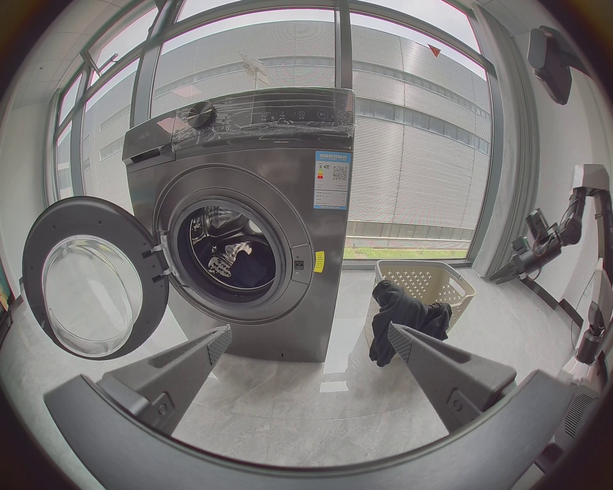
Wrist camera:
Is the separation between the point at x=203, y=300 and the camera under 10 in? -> no
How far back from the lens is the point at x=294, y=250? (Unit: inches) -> 14.8 in
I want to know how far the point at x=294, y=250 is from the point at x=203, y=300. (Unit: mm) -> 350 mm
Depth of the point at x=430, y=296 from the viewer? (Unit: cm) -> 68.0 cm
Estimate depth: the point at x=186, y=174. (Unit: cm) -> 30.1 cm
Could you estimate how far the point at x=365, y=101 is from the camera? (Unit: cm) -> 81.8 cm
